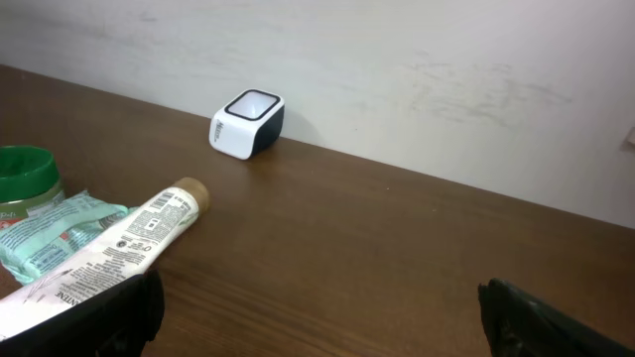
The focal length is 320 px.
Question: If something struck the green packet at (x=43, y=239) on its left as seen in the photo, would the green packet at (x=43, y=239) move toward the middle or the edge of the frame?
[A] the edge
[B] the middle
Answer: B

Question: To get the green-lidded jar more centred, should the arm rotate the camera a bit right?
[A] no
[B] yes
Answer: A

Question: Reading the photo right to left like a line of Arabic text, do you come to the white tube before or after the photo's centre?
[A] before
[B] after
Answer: B

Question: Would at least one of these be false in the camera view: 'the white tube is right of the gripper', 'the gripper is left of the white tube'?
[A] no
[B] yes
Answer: B

